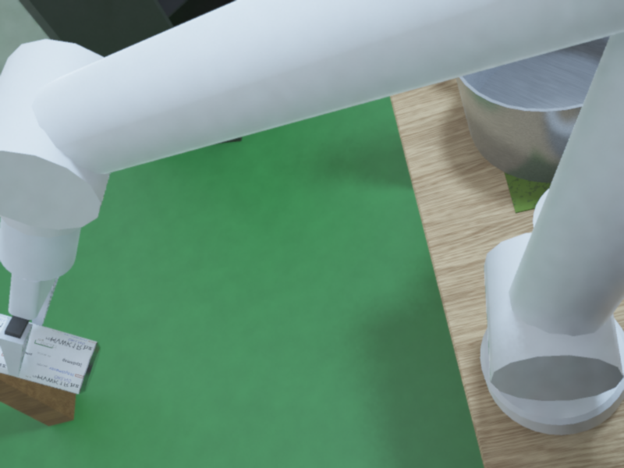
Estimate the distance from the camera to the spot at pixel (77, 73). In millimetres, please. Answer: 451 millimetres
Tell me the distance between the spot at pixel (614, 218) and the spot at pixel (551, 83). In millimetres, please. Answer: 464 millimetres
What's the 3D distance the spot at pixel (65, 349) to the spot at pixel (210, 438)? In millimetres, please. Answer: 998 millimetres
